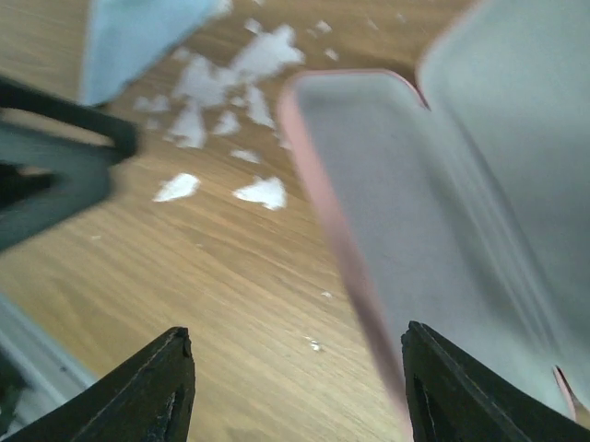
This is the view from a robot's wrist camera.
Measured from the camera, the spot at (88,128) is 163 mm away.
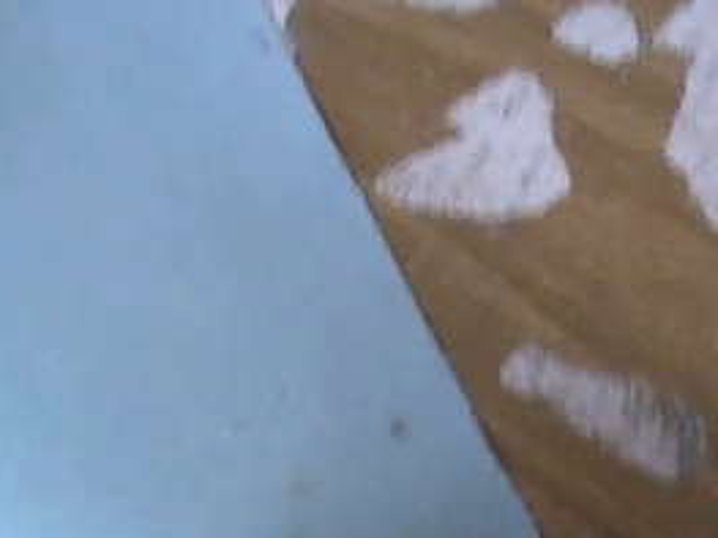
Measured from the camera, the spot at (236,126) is 110 mm away.
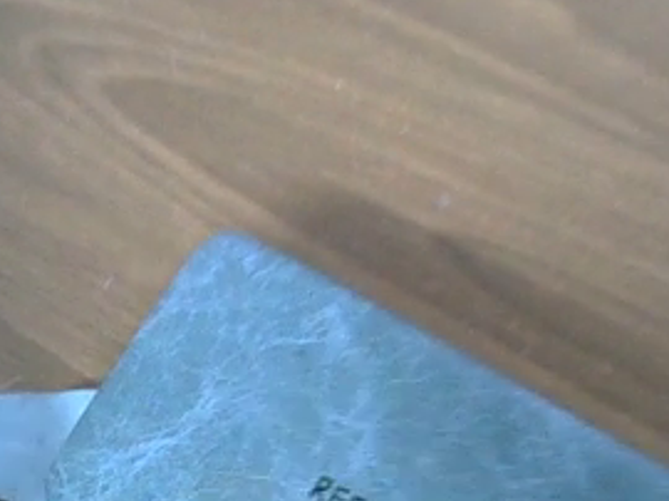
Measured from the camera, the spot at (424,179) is 220 mm away.
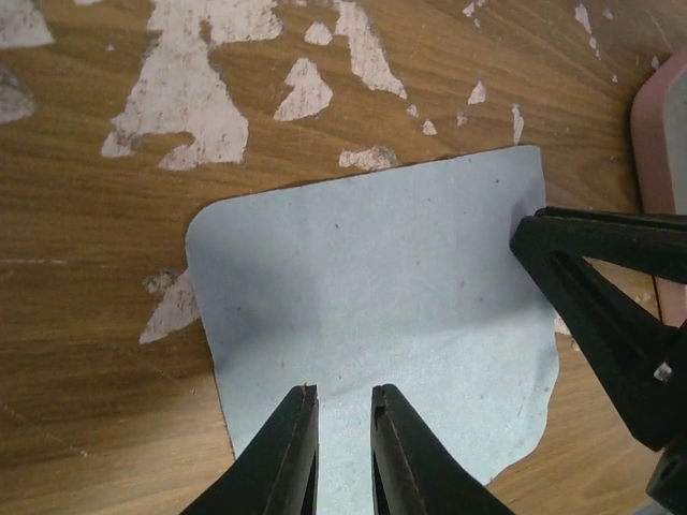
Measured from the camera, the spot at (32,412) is 87 mm away.
